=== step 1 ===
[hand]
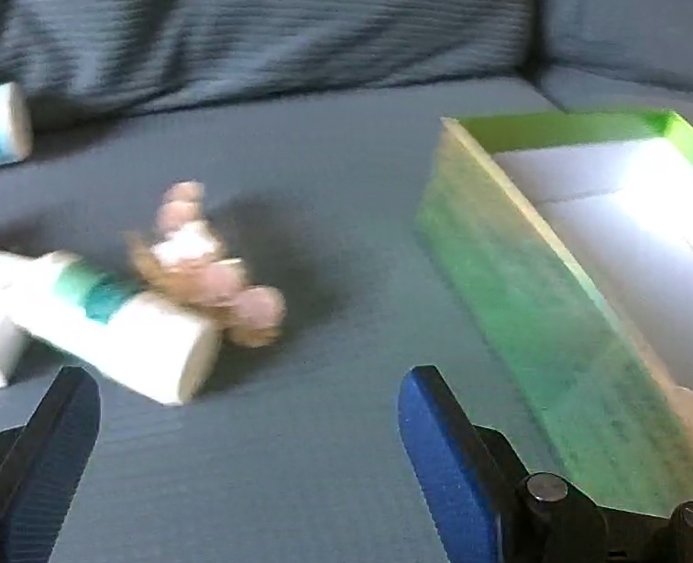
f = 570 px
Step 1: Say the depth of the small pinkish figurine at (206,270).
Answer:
22.4 centimeters
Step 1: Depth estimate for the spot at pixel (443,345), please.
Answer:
25.3 centimeters
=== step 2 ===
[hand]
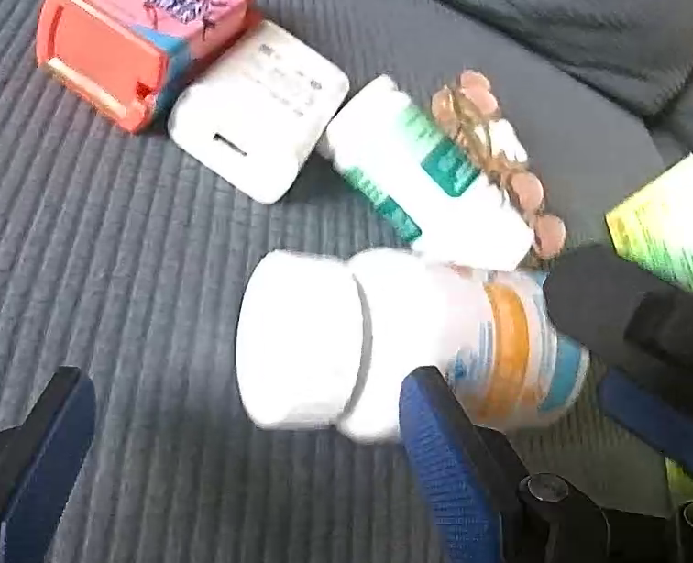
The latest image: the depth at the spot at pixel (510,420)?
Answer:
14.7 centimeters
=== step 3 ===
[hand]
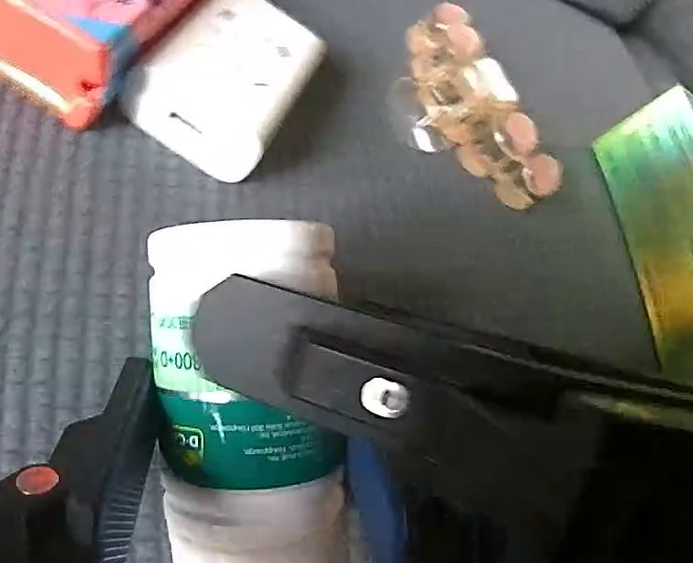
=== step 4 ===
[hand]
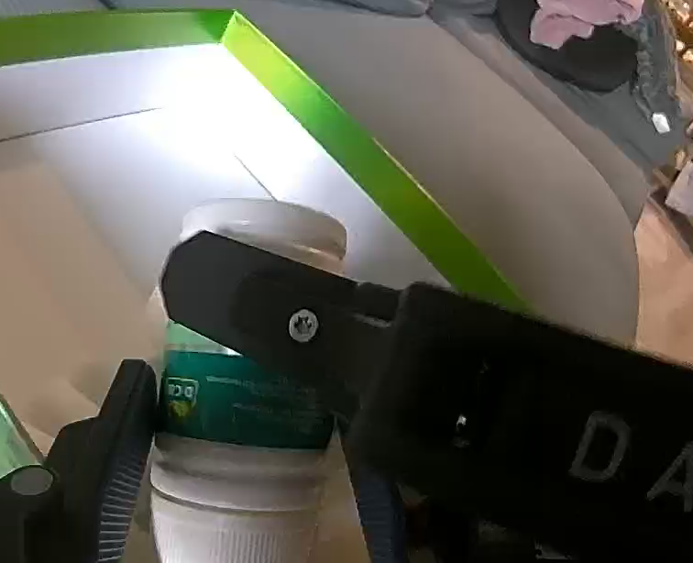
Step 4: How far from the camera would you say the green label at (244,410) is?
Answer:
9.6 centimeters
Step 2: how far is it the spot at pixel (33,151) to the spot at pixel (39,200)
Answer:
1.7 centimeters
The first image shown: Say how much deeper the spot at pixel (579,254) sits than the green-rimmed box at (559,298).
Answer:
8.8 centimeters
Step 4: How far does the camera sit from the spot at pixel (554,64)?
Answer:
116.8 centimeters
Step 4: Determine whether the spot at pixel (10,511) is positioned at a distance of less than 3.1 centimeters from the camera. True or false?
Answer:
false
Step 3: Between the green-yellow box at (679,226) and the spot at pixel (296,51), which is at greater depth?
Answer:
the green-yellow box at (679,226)
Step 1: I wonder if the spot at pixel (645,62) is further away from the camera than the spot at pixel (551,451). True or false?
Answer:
true
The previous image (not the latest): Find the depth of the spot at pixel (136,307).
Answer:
13.9 centimeters
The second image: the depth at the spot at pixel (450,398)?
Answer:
10.9 centimeters
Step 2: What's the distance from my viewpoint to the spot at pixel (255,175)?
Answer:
17.6 centimeters
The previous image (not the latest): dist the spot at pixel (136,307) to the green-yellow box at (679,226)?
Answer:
26.2 centimeters
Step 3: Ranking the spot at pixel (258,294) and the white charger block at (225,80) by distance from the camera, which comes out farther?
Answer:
the white charger block at (225,80)
